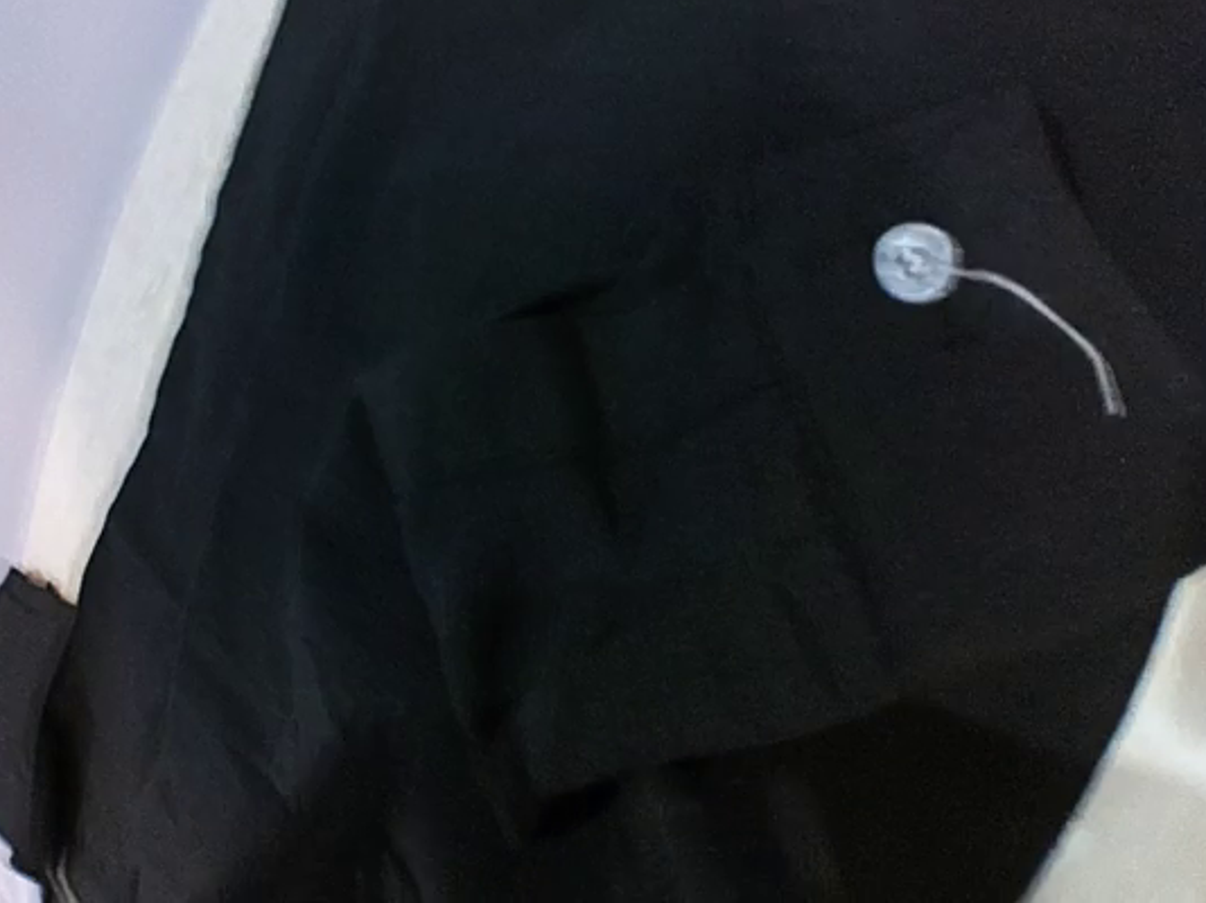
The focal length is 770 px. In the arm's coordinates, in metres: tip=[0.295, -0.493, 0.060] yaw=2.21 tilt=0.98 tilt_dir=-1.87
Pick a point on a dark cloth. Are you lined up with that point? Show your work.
Dark cloth: at (567, 547)
Where the gripper would land if lowered straight down: (693, 697)
Gap right in the image ≈ -0.002 m
Gap up in the image ≈ 0.028 m
Image right, in the arm's axes = (cos(yaw), sin(yaw)) = (cos(2.21), sin(2.21)) = (-0.597, 0.803)
Image up, in the arm's axes = (-sin(yaw), cos(yaw)) = (-0.803, -0.597)
Move = gap right · image right + gap up · image up = -0.002 · (-0.597, 0.803) + 0.028 · (-0.803, -0.597) = (-0.021, -0.018) m
New position = tip + move = (0.295, -0.493) + (-0.021, -0.018) = (0.274, -0.511) m
Distance to move = √((-0.021)² + (-0.018)²) = 0.028 m
Lined up (within 0.02 m)? 0.028 ≥ 0.02, so no
